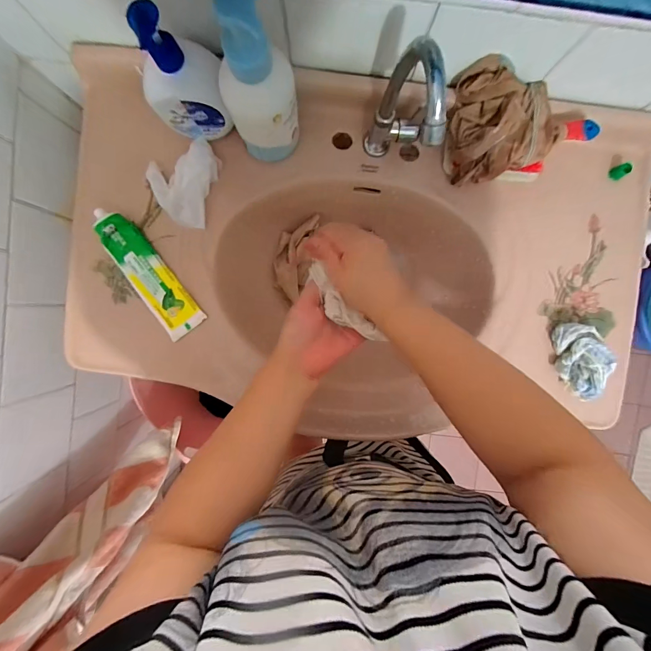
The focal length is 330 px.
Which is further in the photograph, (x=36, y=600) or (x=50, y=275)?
(x=50, y=275)

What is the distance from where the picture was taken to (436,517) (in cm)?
24.6

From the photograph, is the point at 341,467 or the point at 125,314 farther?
the point at 125,314

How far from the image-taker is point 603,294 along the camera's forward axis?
0.464 metres

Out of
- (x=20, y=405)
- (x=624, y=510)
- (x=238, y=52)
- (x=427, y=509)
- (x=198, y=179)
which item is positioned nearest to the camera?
(x=624, y=510)

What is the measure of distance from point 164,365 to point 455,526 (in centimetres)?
43.6

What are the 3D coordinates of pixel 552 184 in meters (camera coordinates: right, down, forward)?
(0.316, -0.197, 0.461)

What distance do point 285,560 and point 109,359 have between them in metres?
0.403

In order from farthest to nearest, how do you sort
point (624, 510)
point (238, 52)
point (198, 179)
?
1. point (198, 179)
2. point (238, 52)
3. point (624, 510)

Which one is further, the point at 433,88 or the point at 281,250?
the point at 281,250

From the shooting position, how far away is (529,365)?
0.466 meters

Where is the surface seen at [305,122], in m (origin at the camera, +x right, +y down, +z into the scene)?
(-0.027, -0.279, 0.454)

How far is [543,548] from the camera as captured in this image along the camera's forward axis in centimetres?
21.5

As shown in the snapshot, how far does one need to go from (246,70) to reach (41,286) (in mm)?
466

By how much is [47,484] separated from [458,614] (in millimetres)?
708

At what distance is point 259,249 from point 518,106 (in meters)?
0.387

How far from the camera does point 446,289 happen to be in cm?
53.1

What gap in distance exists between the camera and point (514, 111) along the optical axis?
1.269 ft

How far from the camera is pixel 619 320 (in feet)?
1.532

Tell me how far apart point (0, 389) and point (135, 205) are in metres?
0.334

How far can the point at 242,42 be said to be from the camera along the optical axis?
1.007 ft

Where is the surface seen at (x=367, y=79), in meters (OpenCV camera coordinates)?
(0.054, -0.314, 0.421)

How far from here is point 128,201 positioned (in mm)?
464
